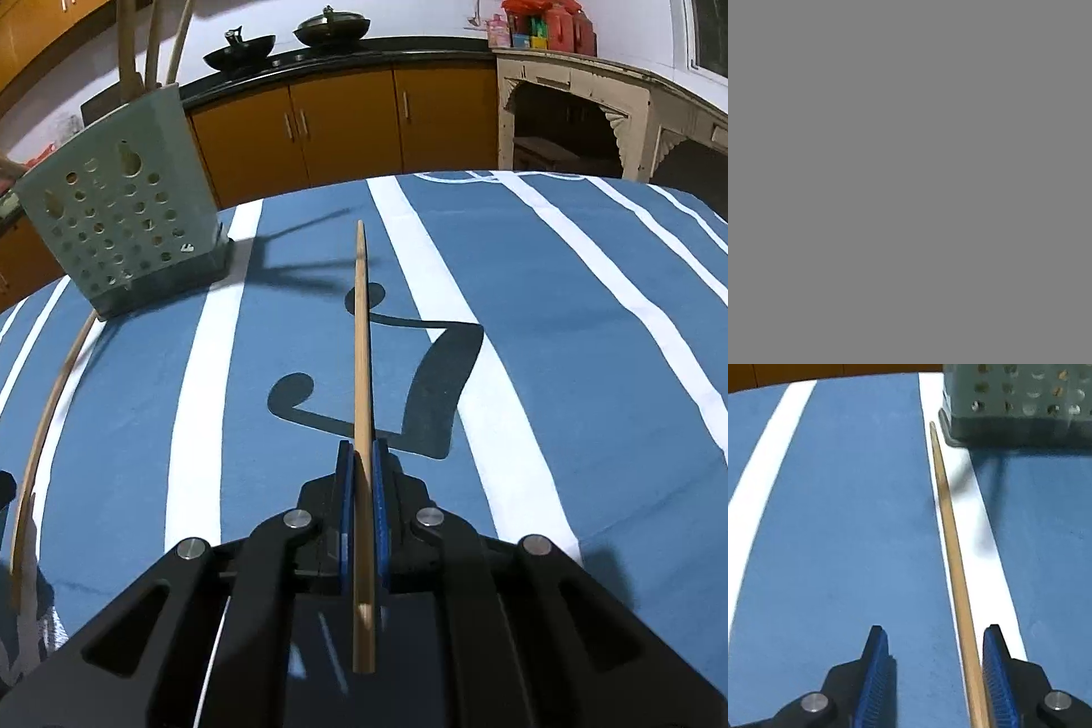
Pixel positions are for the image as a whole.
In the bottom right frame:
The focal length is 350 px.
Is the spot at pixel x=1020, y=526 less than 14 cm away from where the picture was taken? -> no
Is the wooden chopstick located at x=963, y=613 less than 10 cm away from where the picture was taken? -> no
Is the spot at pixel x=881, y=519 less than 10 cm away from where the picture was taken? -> no
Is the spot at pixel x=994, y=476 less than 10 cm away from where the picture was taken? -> no
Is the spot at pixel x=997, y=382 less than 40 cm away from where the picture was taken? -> yes
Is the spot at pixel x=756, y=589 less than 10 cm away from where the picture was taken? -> no
